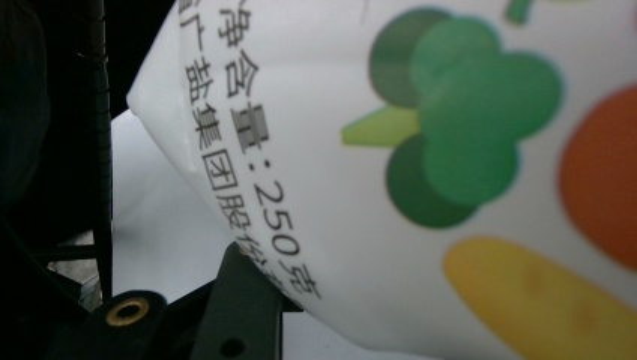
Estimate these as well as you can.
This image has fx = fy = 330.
The range from the camera to the surface at (144,215) is 9 inches.
The actual distance between the surface at (156,248) and the surface at (352,345) is close to 5 inches.
The distance of the surface at (144,215) from the surface at (187,240) is about 2 inches.
The distance between the camera and the surface at (152,179) comes out to 10 inches.
In camera coordinates, the surface at (156,248) has a depth of 8 inches.
Relative to the camera, the surface at (352,345) sits at a depth of 5 inches.
